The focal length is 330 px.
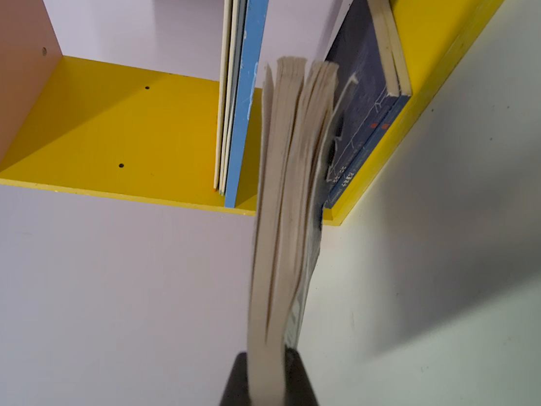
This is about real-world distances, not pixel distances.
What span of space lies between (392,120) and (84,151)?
1.107ft

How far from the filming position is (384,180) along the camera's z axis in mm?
306

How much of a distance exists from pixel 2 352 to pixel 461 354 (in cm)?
69.5

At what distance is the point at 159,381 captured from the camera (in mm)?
583

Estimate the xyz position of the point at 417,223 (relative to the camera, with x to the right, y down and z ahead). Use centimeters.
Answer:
(11.0, 1.3, 25.0)

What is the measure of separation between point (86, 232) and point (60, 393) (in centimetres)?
27.1

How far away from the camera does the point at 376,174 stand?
323 mm

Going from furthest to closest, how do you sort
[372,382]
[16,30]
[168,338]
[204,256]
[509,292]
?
[204,256], [168,338], [16,30], [372,382], [509,292]

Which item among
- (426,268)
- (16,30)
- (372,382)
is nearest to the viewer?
(426,268)

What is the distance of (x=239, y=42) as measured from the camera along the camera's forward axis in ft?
0.70

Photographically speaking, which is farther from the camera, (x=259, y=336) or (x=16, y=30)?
(x=16, y=30)

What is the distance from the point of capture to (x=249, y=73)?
22.7cm

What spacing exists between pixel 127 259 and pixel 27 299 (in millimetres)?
181

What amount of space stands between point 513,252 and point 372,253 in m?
0.15

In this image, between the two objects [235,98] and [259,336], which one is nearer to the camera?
[259,336]

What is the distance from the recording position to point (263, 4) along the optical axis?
184mm

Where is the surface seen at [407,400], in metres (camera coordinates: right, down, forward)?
(0.096, 0.129, 0.242)

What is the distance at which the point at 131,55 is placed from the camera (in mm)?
636

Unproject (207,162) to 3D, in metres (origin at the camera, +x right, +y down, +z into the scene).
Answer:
(-0.079, -0.047, 0.402)

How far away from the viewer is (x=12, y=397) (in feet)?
1.77

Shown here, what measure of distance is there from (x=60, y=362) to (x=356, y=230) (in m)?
0.55

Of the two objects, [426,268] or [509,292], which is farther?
[426,268]

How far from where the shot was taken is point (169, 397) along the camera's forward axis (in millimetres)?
576
